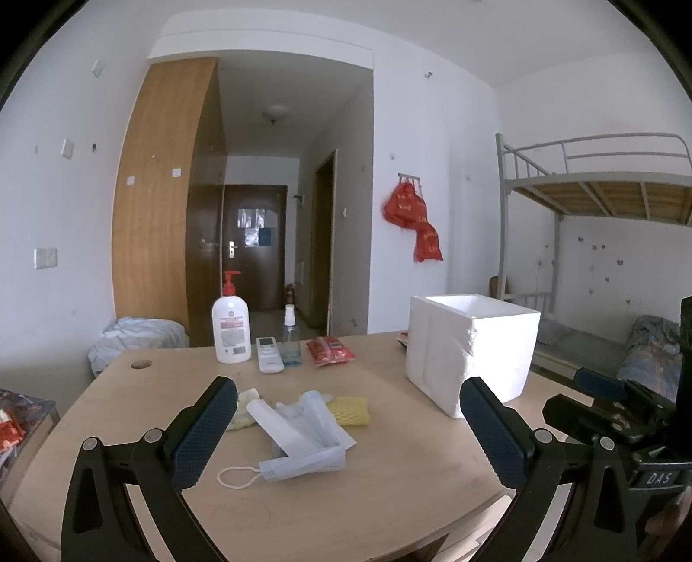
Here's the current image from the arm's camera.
The spot at <281, 126> sits 2.7 m from the camera.
The spot at <446, 151> lies at roughly 1.9 m from the camera.
The estimated depth of the spot at <488, 214> from the camera is 2.2 m.
From the viewpoint of this photo, the spot at <429, 498> is 0.2 m away.
The z-distance from the camera to the spot at <337, 80> is 1.8 m.
